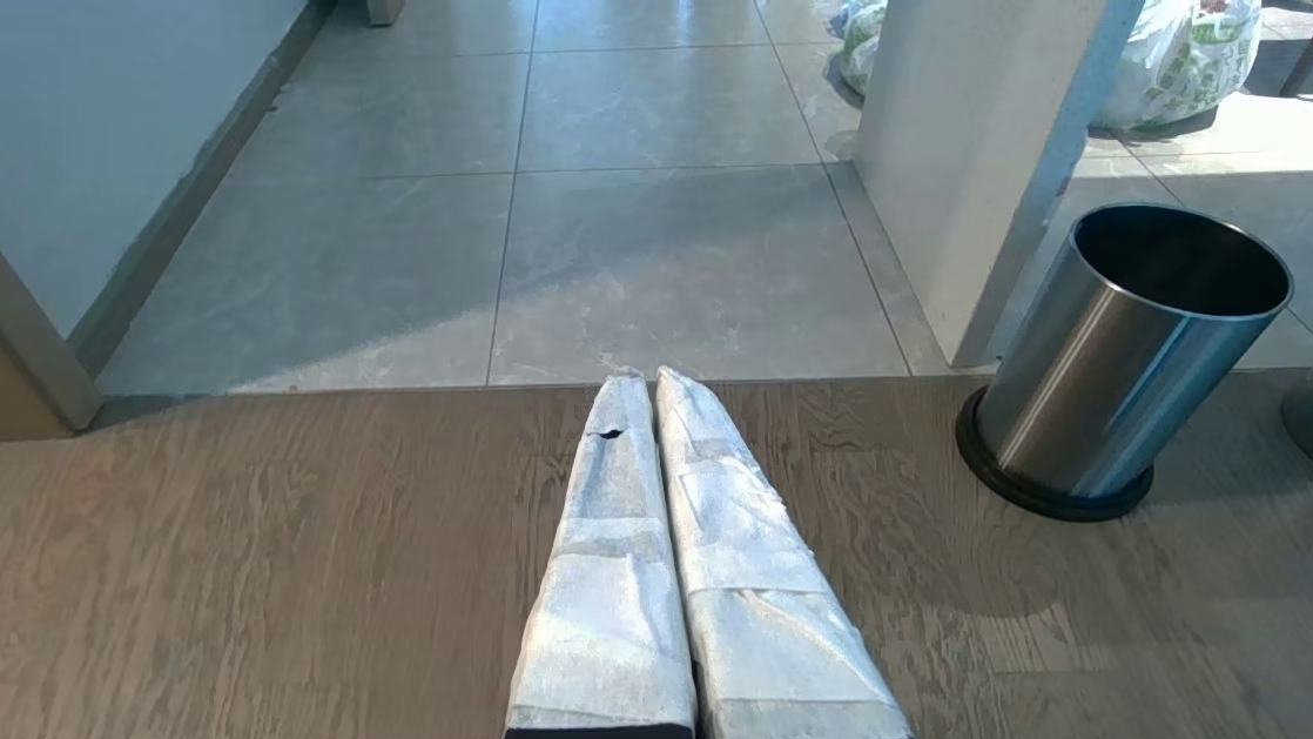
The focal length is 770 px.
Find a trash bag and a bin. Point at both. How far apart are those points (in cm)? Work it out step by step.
Trash bag: at (1190, 45), depth ~ 138.6 cm
Bin: at (1159, 338), depth ~ 72.1 cm
Gap across the image ~ 83.8 cm
Depth gap = 138.6 - 72.1 = 66.5 cm
Straight-line distance = sqrt(gap across the image**2 + depth gap**2) = sqrt(83.8**2 + 66.5**2) = 107.0 cm
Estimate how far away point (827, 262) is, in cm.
125.9
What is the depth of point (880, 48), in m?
1.309
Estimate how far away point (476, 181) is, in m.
1.479
